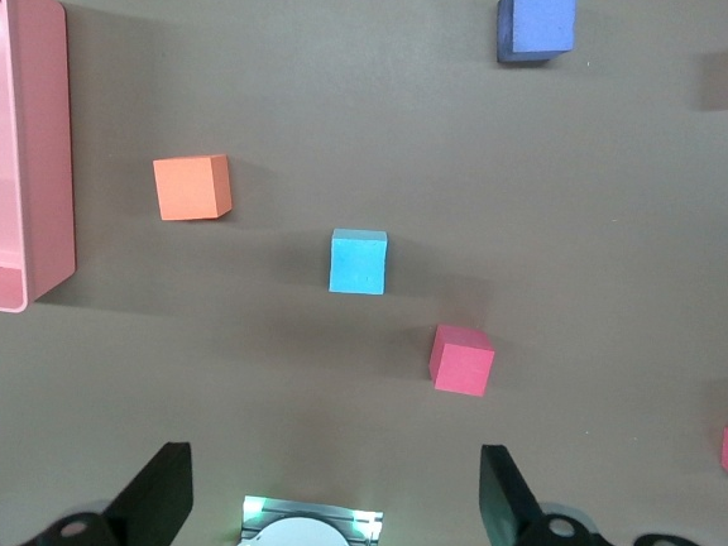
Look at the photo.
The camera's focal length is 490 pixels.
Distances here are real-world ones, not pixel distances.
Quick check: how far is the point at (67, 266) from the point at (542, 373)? The vector from the point at (67, 266) to the point at (542, 373) has a length of 596 mm.
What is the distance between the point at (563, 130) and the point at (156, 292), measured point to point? Going straight from the point at (563, 130) to the point at (156, 292) covers 516 mm.
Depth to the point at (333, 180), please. From the viewpoint of this photo, the point at (333, 180) is 563 mm away.
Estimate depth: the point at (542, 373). In camera coordinates, the point at (542, 373) has a depth of 629 mm.
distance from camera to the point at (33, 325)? From where the picture was taken, the point at (33, 325) is about 613 mm away.
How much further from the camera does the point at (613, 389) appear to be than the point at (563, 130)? Taking the point at (563, 130) as the reference, the point at (613, 389) is farther away by 88 mm.
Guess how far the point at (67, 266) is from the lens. The point at (67, 266) lies at roughly 571 mm from the camera.
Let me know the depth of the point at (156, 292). In this image, the depth of the point at (156, 292) is roughly 600 mm.
